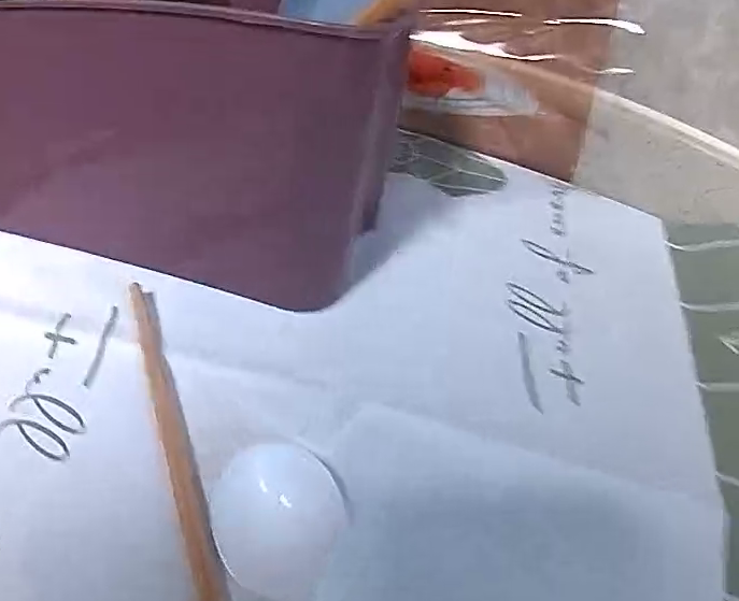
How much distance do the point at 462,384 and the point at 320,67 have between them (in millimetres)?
110

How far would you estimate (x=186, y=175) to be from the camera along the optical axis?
209mm

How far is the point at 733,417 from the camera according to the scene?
0.769ft

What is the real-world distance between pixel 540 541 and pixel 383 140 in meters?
0.140

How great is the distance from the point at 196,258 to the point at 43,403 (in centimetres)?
7.5

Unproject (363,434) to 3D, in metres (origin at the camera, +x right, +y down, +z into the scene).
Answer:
(-0.002, 0.040, 0.197)

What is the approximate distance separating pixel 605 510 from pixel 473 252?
0.399 feet

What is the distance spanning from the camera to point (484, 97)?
32.3 cm

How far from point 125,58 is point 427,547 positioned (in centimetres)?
16.7

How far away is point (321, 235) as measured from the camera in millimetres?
215

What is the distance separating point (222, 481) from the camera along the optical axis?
6.95 inches

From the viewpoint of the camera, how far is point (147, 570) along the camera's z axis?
0.153 meters

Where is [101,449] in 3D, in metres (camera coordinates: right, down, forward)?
(-0.077, 0.042, 0.177)

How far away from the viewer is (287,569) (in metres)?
0.161

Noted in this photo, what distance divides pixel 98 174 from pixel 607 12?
0.246 metres

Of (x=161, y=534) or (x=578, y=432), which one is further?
(x=578, y=432)

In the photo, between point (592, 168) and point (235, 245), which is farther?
point (592, 168)

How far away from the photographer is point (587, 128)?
0.320 meters

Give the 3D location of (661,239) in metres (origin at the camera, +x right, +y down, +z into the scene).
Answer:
(0.153, -0.040, 0.324)

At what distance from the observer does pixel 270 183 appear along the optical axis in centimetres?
20.3

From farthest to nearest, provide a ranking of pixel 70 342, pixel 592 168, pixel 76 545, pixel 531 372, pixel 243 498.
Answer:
pixel 592 168 → pixel 531 372 → pixel 70 342 → pixel 243 498 → pixel 76 545

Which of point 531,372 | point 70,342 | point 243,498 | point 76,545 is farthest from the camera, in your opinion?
point 531,372
